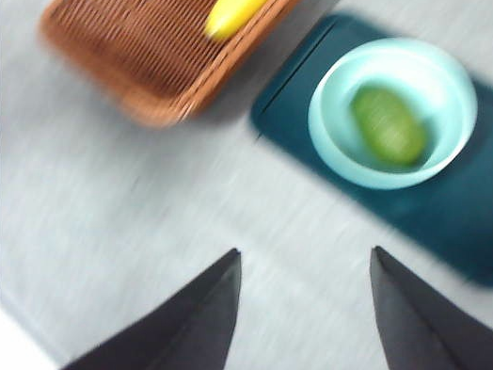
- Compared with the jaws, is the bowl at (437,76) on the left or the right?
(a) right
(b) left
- a
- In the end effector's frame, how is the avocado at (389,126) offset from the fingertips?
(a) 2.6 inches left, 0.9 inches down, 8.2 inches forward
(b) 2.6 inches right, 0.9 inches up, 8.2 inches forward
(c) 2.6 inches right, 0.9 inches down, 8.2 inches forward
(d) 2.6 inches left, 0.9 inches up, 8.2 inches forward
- c
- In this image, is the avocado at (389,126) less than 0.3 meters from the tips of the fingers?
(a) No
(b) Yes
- b
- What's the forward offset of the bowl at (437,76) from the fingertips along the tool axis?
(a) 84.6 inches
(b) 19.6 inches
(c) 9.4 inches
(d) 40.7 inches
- c
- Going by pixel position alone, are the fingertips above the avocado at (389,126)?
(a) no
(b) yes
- a
